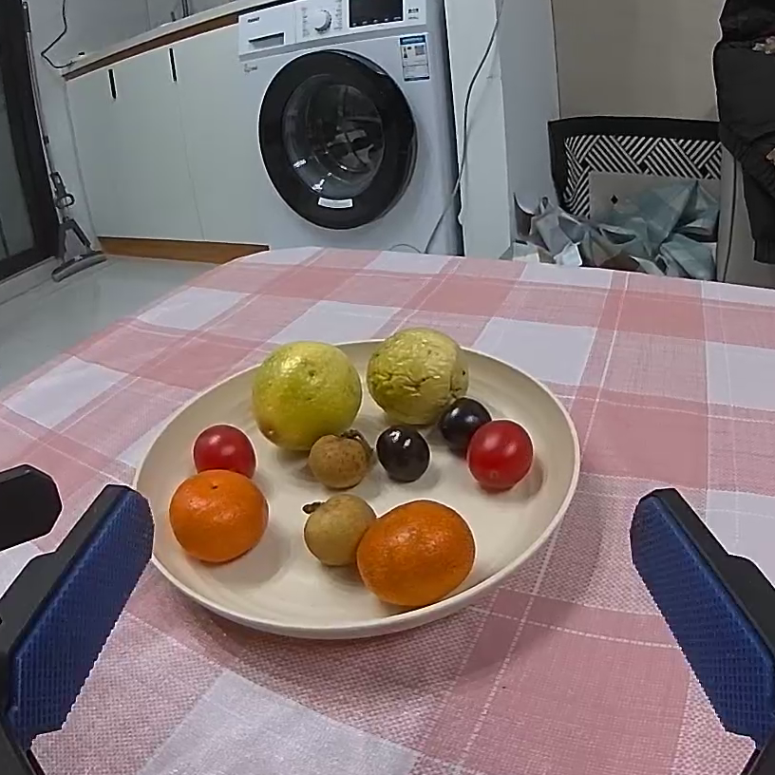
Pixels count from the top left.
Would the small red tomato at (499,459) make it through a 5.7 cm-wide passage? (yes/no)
Yes

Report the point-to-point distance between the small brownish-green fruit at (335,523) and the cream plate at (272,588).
Approximately 3.9 cm

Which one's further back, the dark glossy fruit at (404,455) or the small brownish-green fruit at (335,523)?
The dark glossy fruit

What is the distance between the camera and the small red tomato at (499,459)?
Approximately 23.7 cm

